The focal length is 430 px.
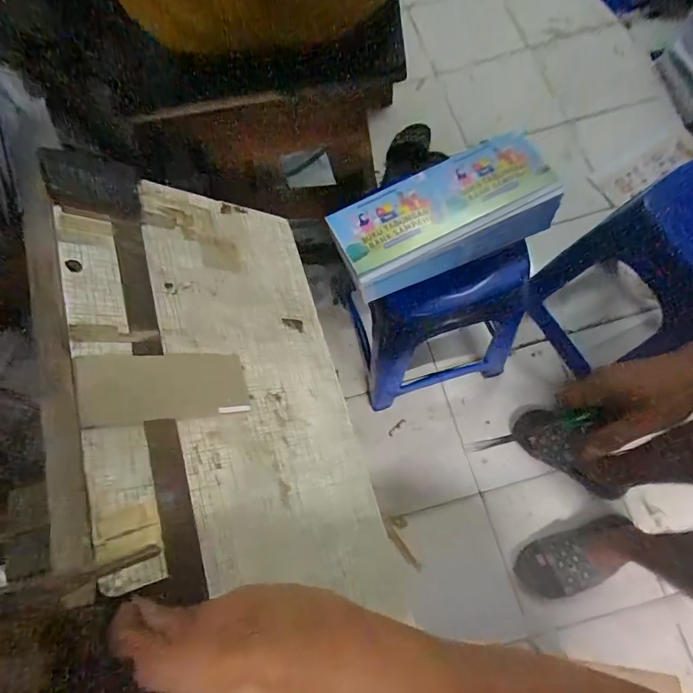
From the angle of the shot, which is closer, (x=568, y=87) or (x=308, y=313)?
(x=308, y=313)

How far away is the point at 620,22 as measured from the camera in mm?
1244

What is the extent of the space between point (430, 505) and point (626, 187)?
1013mm

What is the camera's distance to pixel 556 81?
4.268 feet

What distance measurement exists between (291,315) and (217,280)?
0.070 metres

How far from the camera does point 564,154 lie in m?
1.214

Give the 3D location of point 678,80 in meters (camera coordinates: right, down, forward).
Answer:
(0.926, -0.742, 1.202)

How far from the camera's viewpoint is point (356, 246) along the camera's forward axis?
583 mm

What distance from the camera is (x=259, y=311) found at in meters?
0.355

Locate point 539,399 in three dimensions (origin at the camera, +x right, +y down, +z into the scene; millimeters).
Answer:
(473, 131, 1052)

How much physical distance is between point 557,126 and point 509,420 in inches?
35.38

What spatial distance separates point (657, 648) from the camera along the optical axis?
2.836 ft

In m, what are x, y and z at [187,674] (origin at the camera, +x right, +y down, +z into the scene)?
(-0.067, 0.138, 0.181)

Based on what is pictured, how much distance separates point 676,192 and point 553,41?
0.816 metres

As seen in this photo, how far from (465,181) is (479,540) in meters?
0.783

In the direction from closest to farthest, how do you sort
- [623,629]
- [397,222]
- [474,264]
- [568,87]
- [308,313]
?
1. [308,313]
2. [397,222]
3. [474,264]
4. [623,629]
5. [568,87]

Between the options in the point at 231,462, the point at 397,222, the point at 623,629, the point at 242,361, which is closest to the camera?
the point at 231,462

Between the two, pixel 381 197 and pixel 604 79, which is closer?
pixel 381 197

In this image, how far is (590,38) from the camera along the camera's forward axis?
4.111 feet

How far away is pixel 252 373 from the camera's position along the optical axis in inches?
12.73

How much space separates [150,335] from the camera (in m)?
0.280

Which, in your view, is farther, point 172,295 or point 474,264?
point 474,264

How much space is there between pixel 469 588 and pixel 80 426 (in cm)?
97.8
